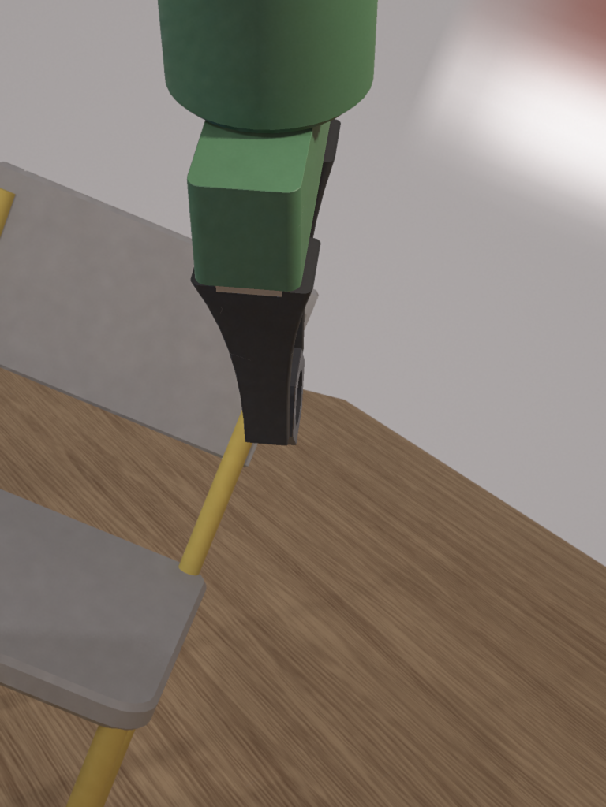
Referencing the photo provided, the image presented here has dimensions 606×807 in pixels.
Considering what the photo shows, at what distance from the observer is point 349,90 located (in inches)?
11.75

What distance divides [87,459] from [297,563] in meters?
0.683

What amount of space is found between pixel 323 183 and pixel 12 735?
5.281ft

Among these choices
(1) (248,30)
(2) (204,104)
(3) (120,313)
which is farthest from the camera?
(3) (120,313)

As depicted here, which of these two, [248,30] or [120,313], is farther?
[120,313]

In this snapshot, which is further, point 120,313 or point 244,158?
point 120,313

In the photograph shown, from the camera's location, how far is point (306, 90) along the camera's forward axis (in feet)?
0.951

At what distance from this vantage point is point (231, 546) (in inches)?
120.07

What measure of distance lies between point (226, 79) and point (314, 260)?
60mm

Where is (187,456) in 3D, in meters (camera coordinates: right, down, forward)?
(-0.378, 0.174, 3.721)

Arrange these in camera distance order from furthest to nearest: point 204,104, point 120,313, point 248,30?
point 120,313
point 204,104
point 248,30

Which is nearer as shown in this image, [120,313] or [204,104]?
[204,104]

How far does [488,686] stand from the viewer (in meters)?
2.808

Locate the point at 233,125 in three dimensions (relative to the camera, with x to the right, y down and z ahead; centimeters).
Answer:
(-1.8, -7.3, 29.7)

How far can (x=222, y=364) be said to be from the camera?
1.399m

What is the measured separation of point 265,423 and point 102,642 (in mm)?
836

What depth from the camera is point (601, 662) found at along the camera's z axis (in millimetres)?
3368

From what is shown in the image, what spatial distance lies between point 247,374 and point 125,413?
1.075m

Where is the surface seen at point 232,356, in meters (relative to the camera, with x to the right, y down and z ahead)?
(-0.022, -0.015, 0.353)

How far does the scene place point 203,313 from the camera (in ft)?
4.560

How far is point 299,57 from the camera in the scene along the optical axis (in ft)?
0.927

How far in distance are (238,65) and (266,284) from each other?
2.24 inches

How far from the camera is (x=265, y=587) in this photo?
2.856 m
